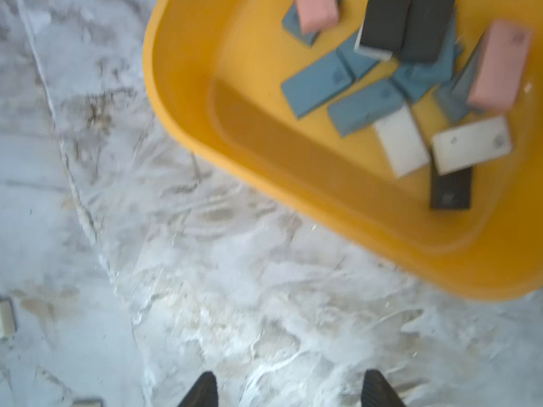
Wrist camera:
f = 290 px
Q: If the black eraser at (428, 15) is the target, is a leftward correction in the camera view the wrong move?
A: yes
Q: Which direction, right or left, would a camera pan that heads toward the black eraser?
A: right
